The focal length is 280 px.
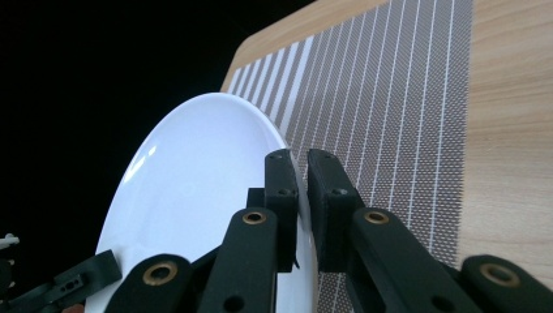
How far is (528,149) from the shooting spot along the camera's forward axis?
0.140 m

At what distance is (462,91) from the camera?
17.4 cm

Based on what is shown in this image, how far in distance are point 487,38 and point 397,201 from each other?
118 mm

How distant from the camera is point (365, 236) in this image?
60mm

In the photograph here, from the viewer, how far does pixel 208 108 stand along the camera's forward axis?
193mm

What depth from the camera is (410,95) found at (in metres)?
0.199

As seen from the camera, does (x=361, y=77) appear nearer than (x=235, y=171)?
No

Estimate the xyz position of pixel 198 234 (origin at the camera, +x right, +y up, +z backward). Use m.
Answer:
(-0.051, -0.052, -0.187)

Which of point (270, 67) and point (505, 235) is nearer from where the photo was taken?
point (505, 235)

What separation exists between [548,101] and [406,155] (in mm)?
72

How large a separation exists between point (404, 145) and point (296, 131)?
0.107 m

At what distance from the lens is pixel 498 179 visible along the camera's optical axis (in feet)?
0.469

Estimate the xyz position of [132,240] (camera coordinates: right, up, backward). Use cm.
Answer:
(-10.7, -6.3, -21.1)

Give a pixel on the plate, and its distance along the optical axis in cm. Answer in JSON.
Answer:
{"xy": [196, 196], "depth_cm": 19.5}

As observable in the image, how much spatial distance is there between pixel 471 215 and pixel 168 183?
0.191 m

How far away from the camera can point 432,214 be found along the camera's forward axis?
157 millimetres

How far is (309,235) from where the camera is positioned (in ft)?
0.272
